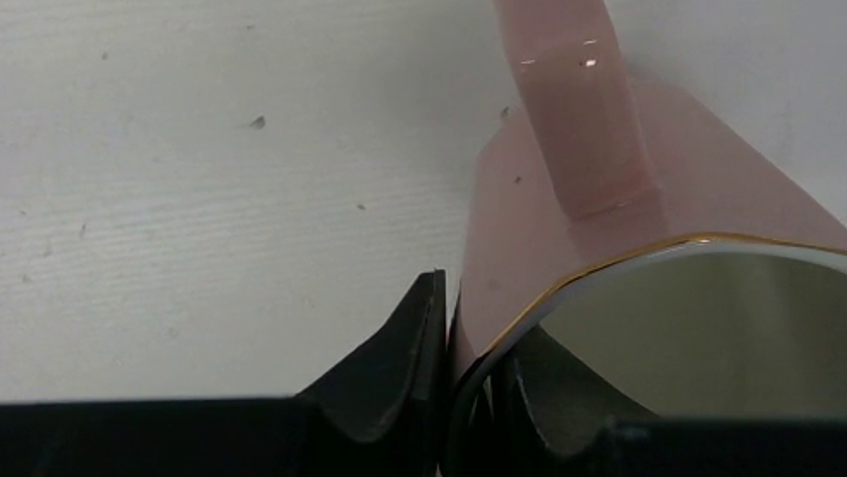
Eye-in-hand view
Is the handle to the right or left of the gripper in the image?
right
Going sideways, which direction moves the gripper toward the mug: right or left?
right
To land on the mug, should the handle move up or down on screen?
down
